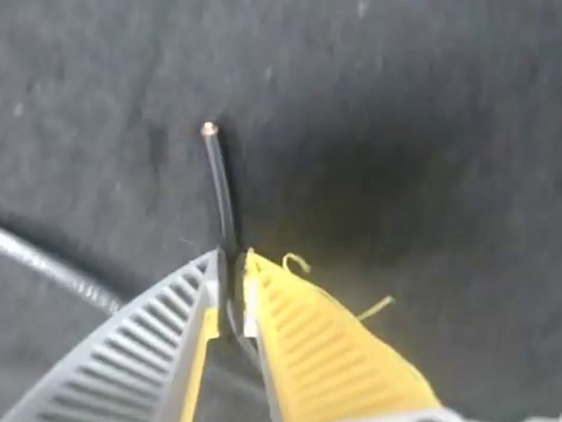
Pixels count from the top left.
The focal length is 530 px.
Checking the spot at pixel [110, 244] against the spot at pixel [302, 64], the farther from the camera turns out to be the spot at pixel [110, 244].
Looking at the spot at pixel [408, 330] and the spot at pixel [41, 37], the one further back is the spot at pixel [408, 330].
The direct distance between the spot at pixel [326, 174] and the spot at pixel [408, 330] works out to 5cm.
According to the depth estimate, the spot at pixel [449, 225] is 12cm from the camera.
